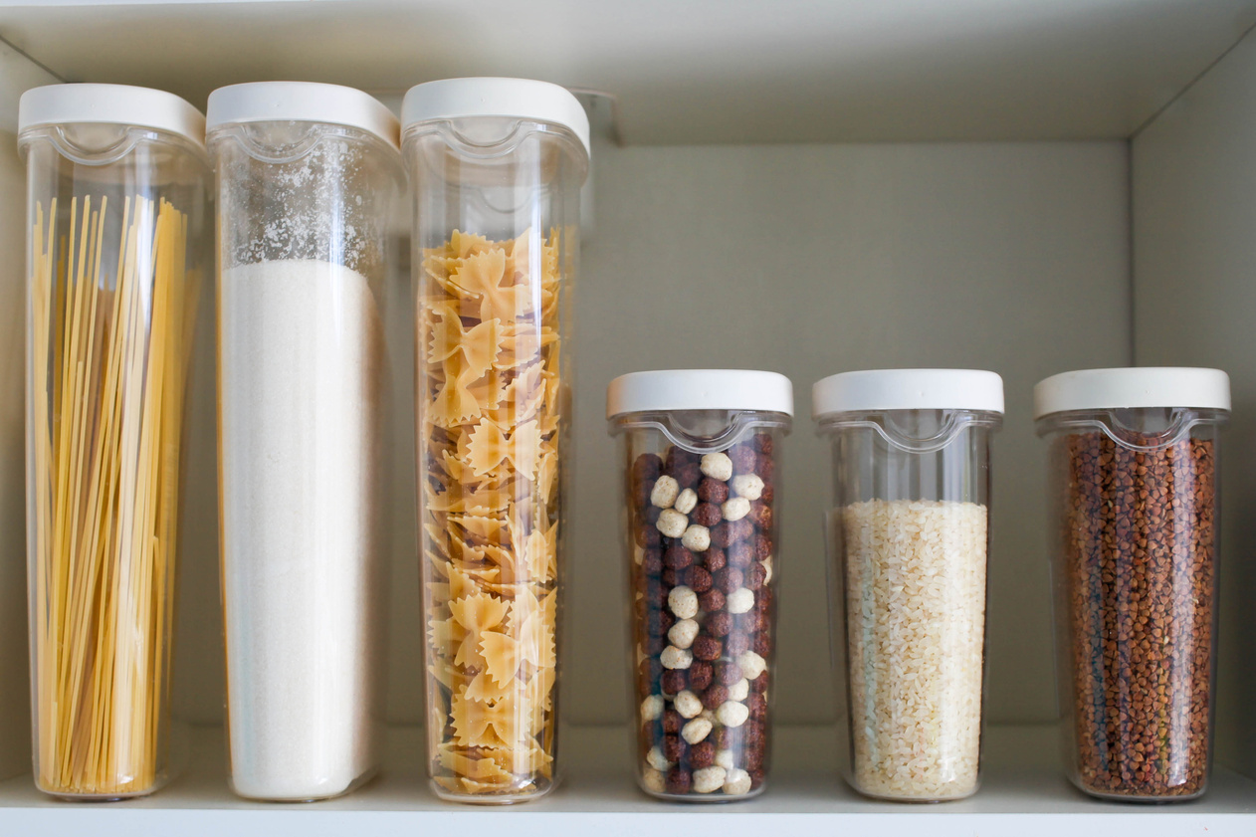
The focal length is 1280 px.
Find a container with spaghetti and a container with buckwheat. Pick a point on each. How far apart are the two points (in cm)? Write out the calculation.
Container with spaghetti: at (104, 421), depth ≈ 54.0 cm
Container with buckwheat: at (1136, 575), depth ≈ 52.6 cm
Gap in the image plane ≈ 43.5 cm
Depth gap = 54.0 - 52.6 = 1.4 cm
Straight-line distance = √(gap in the image plane² + depth gap²) = √(43.5² + 1.4²) = 43.5 cm
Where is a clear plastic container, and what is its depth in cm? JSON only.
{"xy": [493, 420], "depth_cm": 52.9}
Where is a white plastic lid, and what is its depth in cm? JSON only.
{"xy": [1132, 388], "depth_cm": 53.0}
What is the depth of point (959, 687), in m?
0.529
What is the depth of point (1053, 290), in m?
0.714
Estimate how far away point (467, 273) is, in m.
0.538
